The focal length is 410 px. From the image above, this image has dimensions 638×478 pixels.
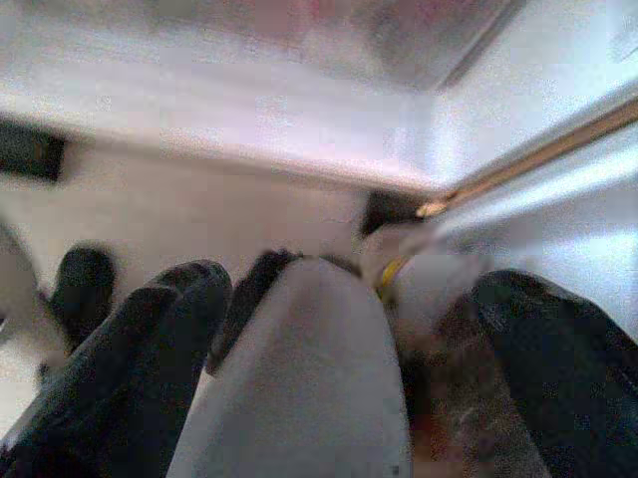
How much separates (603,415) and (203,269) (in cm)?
8.2

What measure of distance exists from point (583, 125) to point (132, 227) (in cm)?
54.7

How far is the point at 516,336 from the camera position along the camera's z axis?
8.7 cm

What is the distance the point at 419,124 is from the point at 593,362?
0.355m

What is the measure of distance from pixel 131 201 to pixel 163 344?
567 millimetres

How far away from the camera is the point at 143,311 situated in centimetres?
7.0

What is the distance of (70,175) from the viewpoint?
0.574m

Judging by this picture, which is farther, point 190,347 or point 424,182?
point 424,182

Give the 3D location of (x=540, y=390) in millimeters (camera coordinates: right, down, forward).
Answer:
(43, 30, 79)

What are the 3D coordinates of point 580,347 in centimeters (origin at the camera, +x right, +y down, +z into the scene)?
(4.4, 1.9, 6.8)

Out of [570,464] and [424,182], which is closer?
[570,464]

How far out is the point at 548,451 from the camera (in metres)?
0.077

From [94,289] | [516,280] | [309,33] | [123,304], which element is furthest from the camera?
[94,289]

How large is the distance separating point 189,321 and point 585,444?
74mm

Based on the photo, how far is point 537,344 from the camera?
7.9 cm

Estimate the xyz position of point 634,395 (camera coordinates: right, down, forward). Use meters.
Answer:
(0.047, 0.024, 0.060)

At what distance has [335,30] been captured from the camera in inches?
13.02

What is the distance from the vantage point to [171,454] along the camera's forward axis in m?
0.073

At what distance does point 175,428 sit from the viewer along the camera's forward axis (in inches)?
2.94

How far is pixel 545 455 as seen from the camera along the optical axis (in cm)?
7.7

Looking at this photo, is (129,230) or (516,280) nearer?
(516,280)

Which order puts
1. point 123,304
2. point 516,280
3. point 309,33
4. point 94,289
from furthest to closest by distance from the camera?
point 94,289 > point 309,33 > point 516,280 > point 123,304

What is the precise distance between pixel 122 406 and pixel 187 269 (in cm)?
3.9
